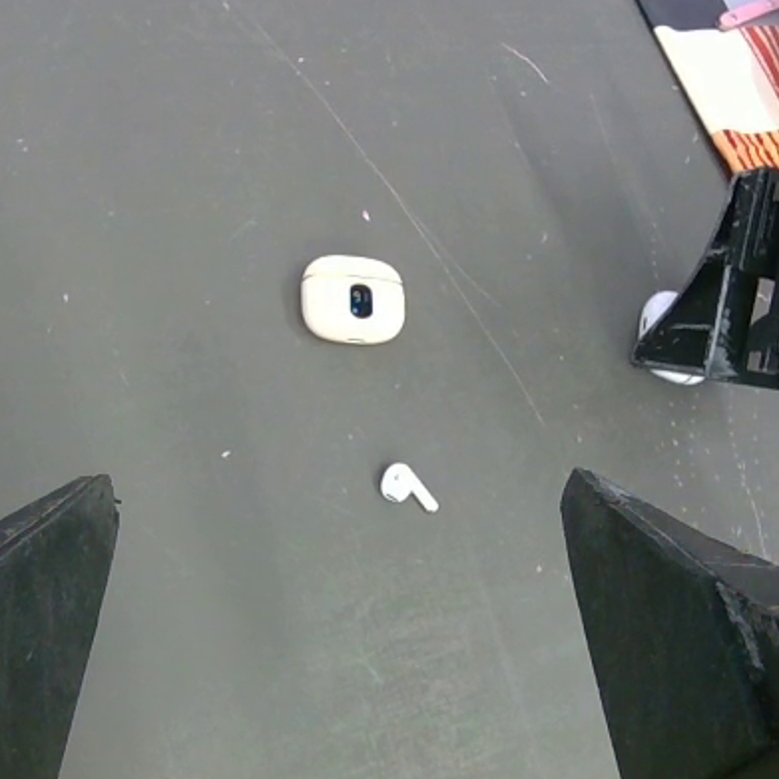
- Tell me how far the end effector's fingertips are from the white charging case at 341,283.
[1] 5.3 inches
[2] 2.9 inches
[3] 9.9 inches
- 3
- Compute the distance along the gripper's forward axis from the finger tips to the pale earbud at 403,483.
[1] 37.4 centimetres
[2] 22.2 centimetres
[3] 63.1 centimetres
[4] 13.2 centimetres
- 4
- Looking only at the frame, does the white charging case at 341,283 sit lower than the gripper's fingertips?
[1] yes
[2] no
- 2
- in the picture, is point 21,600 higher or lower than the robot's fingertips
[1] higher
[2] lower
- 2
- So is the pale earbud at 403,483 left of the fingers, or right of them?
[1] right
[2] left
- 1
